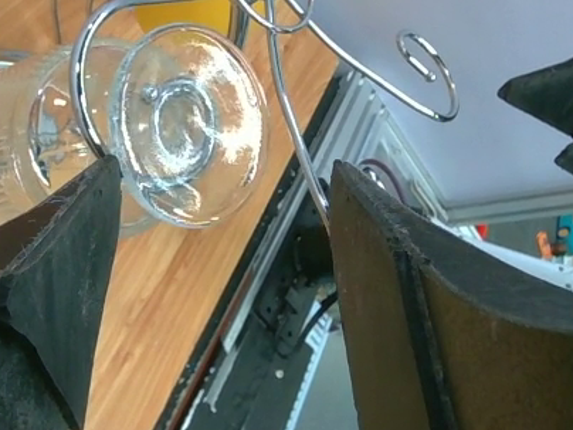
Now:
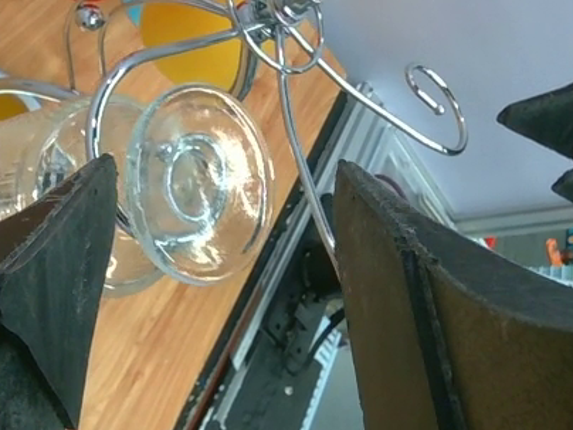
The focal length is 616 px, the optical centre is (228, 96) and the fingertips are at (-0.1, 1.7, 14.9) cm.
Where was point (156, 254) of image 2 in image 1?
[144, 198]
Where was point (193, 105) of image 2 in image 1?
[181, 43]
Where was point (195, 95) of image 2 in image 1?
[183, 33]
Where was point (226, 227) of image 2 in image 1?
[217, 170]
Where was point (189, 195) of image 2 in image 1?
[178, 139]
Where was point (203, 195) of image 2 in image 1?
[191, 140]
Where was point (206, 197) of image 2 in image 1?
[194, 142]
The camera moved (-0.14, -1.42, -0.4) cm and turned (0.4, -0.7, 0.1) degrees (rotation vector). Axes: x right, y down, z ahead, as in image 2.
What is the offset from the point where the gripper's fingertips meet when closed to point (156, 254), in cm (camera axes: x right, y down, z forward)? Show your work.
Match in image 1: (144, 198)
Lens distortion: small
Corrected for the turn = (144, 198) rotated by (-0.4, 0.7, -0.1) degrees = (152, 202)
Shift in y = 202 - 254 = -52 px
Pixels from centre = 202 - 96 = 106 px
Depth = (focal length * move down - pixels from centre * move ahead) / shift = (616 * (-1.42) - 106 * (-0.4)) / (-52) = (-874.72 - (-42.4)) / (-52) = -832.32 / (-52) = 16.0 cm
Right of the camera = (x - centre x) * depth / focal length = (156 - 228) * 16.0 / 616 = -1.9 cm
Down from the camera = (y - centre y) * depth / focal length = (254 - 96) * 16.0 / 616 = 4.1 cm
From the fingertips = (right, down, depth) - fingertips = (-1.9, 4.1, 16.0) - (-0.1, 1.7, 14.9) = (-1.8, 2.4, 1.1) cm
Would closing now pinch that exact spot? no
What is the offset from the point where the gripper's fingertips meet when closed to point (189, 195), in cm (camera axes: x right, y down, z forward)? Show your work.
Match in image 1: (178, 139)
Lens distortion: small
Corrected for the turn = (178, 139) rotated by (-0.4, 0.7, -0.1) degrees = (186, 143)
Shift in y = 143 - 195 = -52 px
Pixels from centre = 143 - 96 = 47 px
Depth = (focal length * move down - pixels from centre * move ahead) / shift = (616 * (-1.42) - 47 * (-0.4)) / (-52) = (-874.72 - (-18.8)) / (-52) = -855.92 / (-52) = 16.5 cm
Right of the camera = (x - centre x) * depth / focal length = (189 - 228) * 16.5 / 616 = -1.0 cm
Down from the camera = (y - centre y) * depth / focal length = (195 - 96) * 16.5 / 616 = 2.7 cm
From the fingertips = (right, down, depth) - fingertips = (-1.0, 2.7, 16.5) - (-0.1, 1.7, 14.9) = (-0.9, 1.0, 1.6) cm
Would closing now pinch that exact spot? maybe
